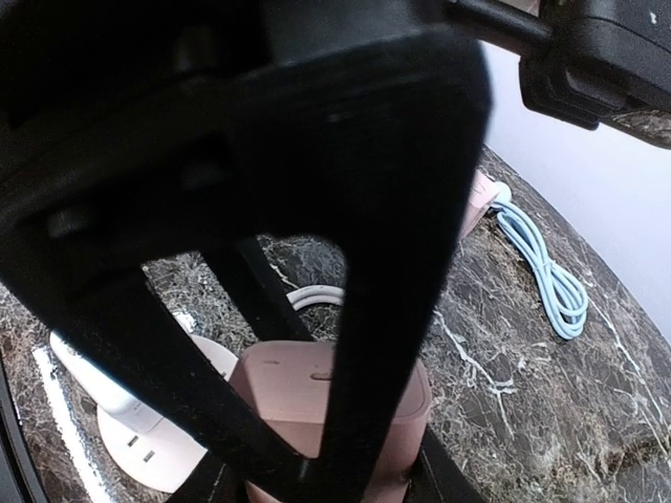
**Question:** How far are point (176, 417) and point (59, 452) from each other?
A) 13.6 cm
B) 21.3 cm
**Answer:** B

**Question:** How far are point (74, 445) and point (467, 341) from each other?
A) 58.3 cm
B) 32.2 cm
**Answer:** B

**Question:** How far are point (218, 357) and point (611, 351) from each other?
A) 63.9 cm
B) 45.5 cm
**Answer:** B

